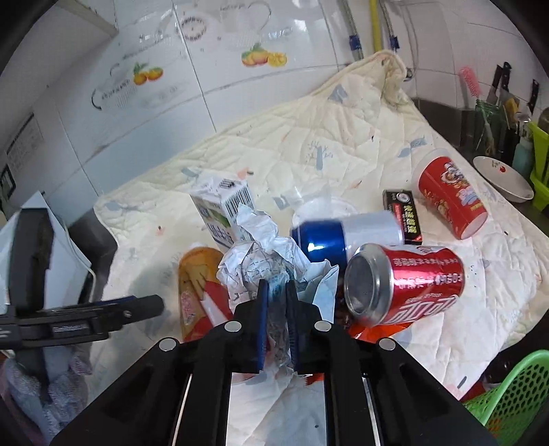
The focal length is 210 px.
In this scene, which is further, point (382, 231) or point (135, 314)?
point (382, 231)

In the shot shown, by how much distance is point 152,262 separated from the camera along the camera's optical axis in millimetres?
333

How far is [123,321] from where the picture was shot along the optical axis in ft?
0.39

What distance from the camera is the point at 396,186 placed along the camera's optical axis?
1.051 feet

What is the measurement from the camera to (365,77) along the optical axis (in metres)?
0.31

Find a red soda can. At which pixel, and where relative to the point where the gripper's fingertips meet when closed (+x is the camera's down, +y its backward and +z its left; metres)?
[405, 285], offset (-0.002, 0.012, -0.085)

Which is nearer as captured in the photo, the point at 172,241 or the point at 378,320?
the point at 378,320

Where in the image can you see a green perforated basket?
(515, 398)

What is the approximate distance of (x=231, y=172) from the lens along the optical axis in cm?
41.3

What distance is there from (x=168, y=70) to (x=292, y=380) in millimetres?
531

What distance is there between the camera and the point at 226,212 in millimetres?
208

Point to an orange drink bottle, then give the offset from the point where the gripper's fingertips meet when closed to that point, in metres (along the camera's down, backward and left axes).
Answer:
[197, 292], offset (0.017, -0.050, 0.071)

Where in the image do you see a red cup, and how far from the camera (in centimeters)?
[450, 196], 20.3 centimeters

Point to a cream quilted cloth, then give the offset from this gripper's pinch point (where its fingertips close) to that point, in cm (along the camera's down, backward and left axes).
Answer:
[343, 137], offset (-22.4, -23.9, -13.5)

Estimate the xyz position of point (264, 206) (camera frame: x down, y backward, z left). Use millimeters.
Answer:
(-46, -365, 17)

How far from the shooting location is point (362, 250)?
0.15 meters

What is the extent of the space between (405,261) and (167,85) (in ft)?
1.57

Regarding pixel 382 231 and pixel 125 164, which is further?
pixel 125 164

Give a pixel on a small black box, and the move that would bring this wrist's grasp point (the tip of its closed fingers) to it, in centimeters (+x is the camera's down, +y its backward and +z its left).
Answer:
(403, 216), offset (-5.9, -11.4, -17.1)

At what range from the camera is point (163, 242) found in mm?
368

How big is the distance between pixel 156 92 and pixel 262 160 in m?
0.28

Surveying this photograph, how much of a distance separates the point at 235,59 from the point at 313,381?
1.730ft

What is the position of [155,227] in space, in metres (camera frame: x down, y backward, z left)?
(-0.012, -0.405, 0.256)
